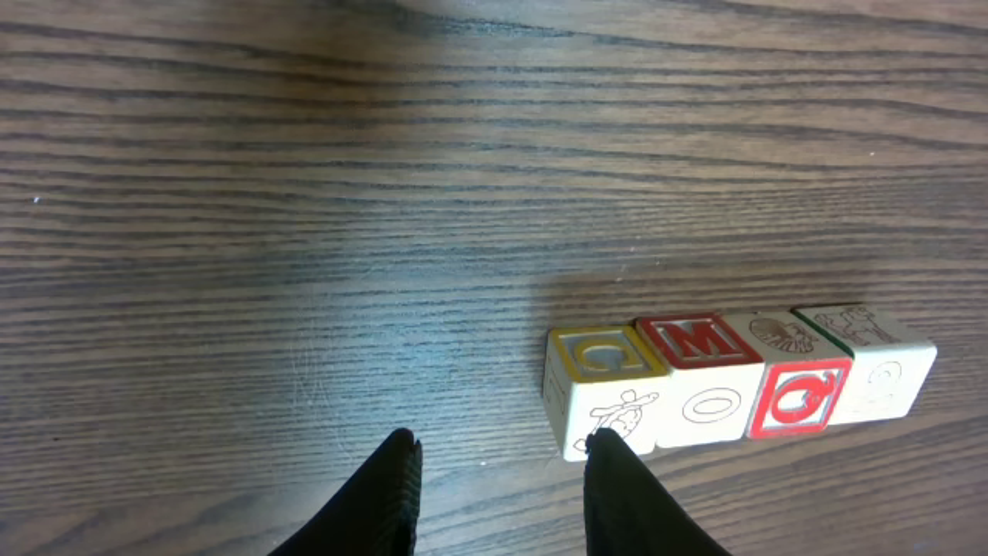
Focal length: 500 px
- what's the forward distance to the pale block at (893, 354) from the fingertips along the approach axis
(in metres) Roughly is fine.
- Looking down the gripper's axis, the fingertips are behind the pale block at (893, 354) by 0.06 metres.
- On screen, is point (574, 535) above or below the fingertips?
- In the camera image, point (574, 535) is below the fingertips.
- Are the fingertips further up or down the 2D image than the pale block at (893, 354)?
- The fingertips are further down in the 2D image.
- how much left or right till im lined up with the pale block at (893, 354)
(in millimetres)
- The lateral offset of the pale block at (893, 354) from the gripper fingertips is 126 millimetres right.
